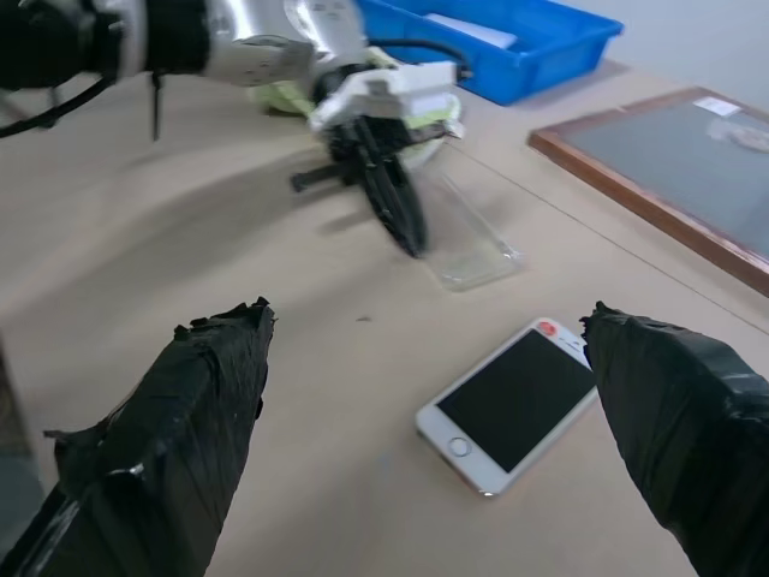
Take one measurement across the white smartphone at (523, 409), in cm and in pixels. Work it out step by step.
Real span: about 5.1 cm
Edges: (479, 364), (553, 441)
Span in pixels = sqrt((553 - 479)^2 + (441 - 364)^2) = 107 px
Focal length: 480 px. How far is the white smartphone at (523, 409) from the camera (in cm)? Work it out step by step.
Depth = focal length * real span / span in pixels = 480 * 5.1 / 107 = 22.9 cm
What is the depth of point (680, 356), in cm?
7.2
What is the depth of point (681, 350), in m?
0.073
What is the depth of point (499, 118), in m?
0.492
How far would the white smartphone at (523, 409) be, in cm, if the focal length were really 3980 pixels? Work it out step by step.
Depth = focal length * real span / span in pixels = 3980 * 5.1 / 107 = 189.7 cm
